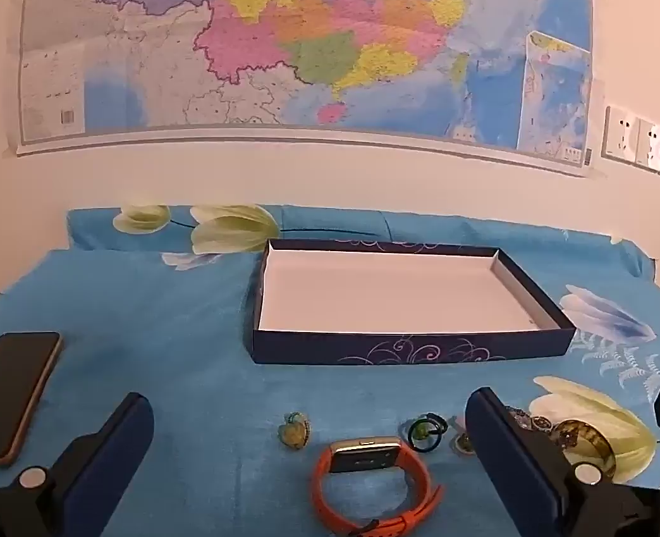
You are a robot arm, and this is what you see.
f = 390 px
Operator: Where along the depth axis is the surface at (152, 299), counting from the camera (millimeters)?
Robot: 362 millimeters
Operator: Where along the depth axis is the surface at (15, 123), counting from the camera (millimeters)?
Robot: 437 millimeters
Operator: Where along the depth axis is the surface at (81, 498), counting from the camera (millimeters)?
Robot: 58 millimeters
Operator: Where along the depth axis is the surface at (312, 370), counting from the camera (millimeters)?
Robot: 294 millimeters
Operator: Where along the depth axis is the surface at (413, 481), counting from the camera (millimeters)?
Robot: 204 millimeters
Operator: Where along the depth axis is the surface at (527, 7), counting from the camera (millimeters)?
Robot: 419 millimeters
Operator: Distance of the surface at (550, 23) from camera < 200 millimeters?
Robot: no
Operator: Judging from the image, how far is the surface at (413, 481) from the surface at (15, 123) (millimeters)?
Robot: 699 millimeters
